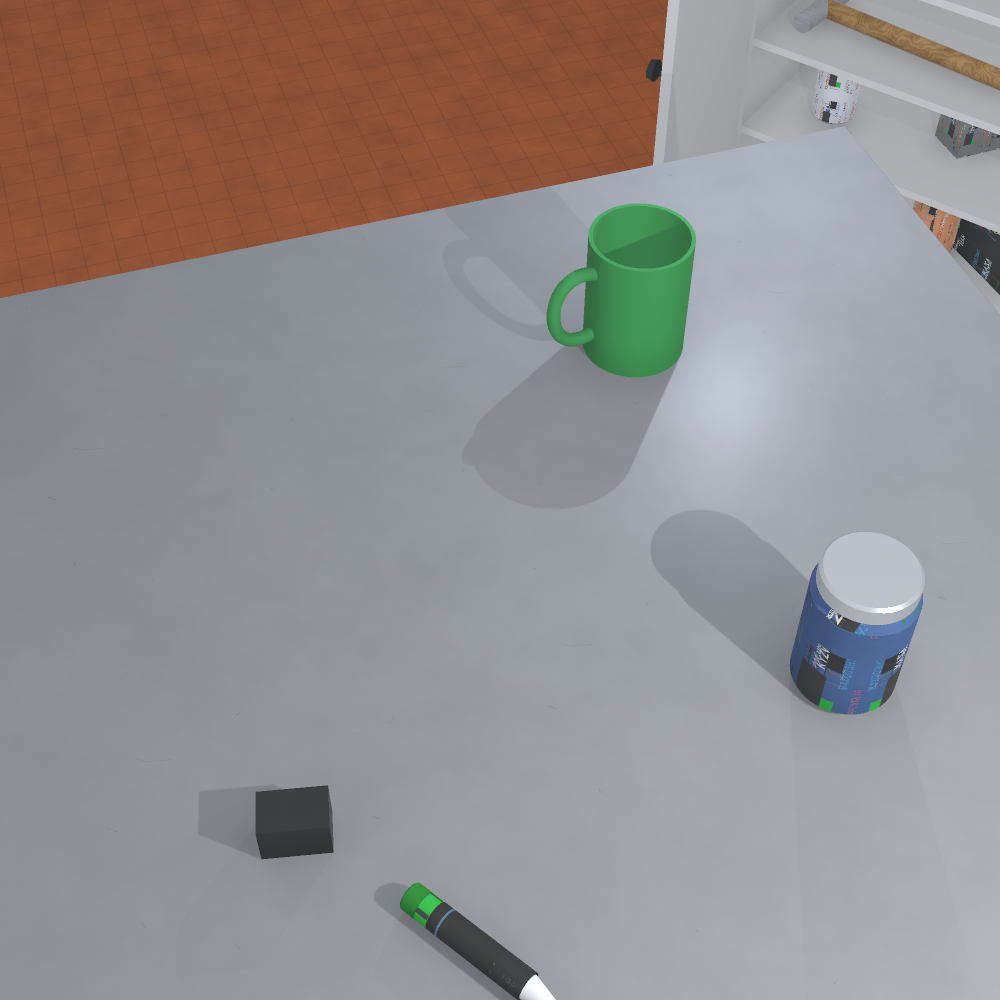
proximity winner the jar located at (857,622) vs the mug located at (630,299): The jar
farther-by the spot at pixel (591,238) vs the spot at pixel (153,749): 0.161 m
the block located at (294,822) depth value: 0.845 m
est. distance the mug located at (630,299) to the block located at (294,822): 0.442 m
spatial distance the spot at pixel (46,873) to the jar located at (857,622): 0.480 m
estimated 3D distance, the spot at pixel (153,749) to the spot at pixel (293,793): 0.107 m
